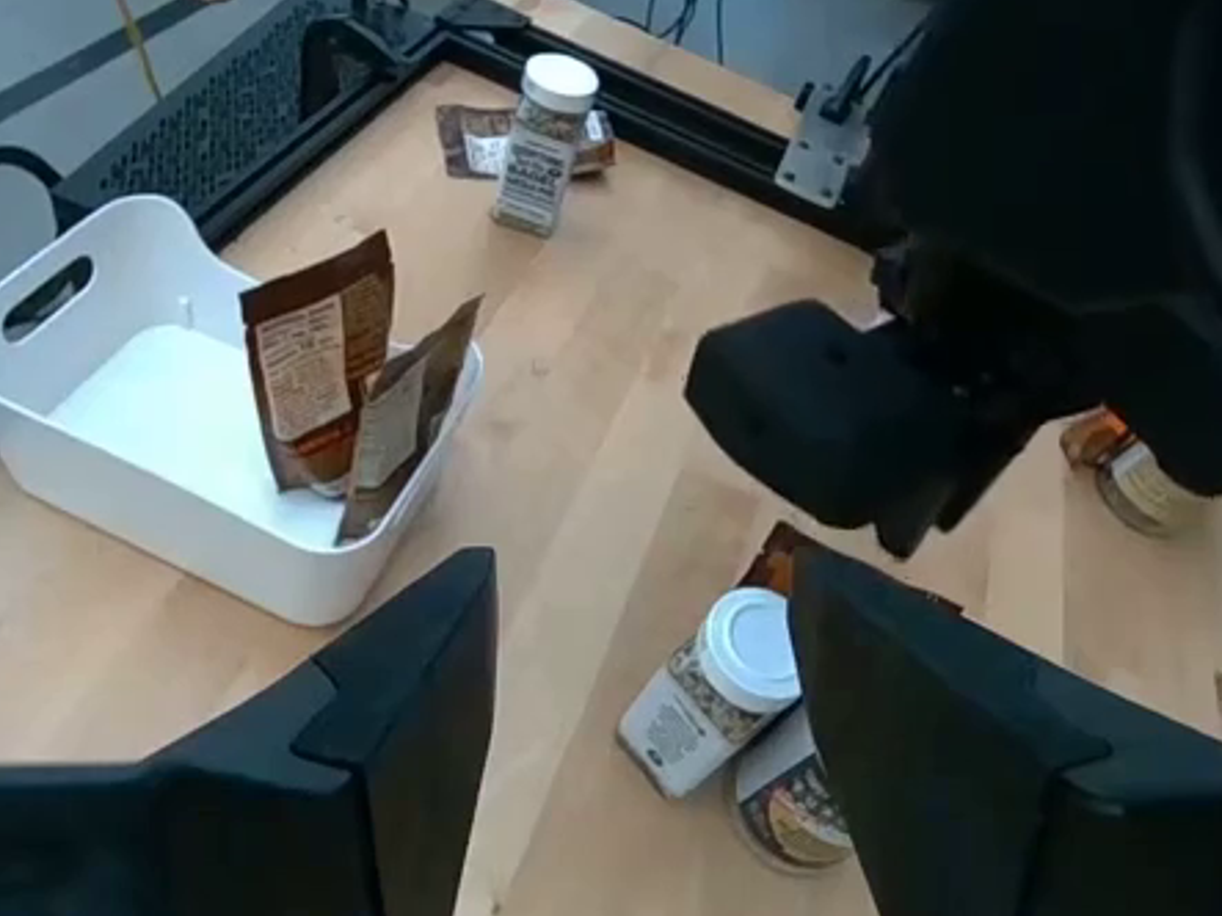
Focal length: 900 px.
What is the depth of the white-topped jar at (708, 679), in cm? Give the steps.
Real span ≈ 3.9 cm
Edge pixels: (682, 650), (756, 732)
Span in pixels = √((756 - 682)² + (732 - 650)²) = 110 px
Distance from the camera = focal length × real span / span in pixels = 900 × 3.9 / 110 = 31.9 cm
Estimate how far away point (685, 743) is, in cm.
35.4
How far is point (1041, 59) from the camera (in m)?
0.139
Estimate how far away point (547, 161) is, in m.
0.552
